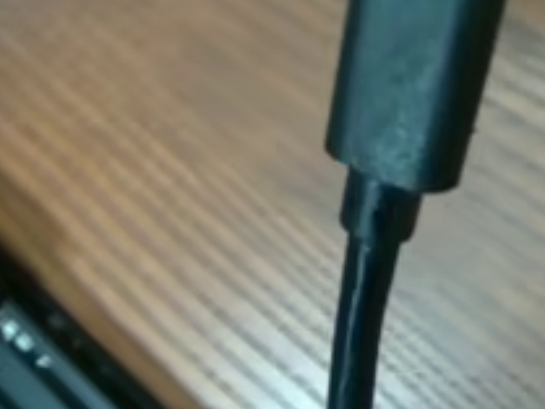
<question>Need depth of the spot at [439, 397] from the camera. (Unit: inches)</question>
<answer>9.5 inches or so.</answer>
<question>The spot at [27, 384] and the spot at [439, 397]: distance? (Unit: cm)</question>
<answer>About 13.8 centimeters.</answer>
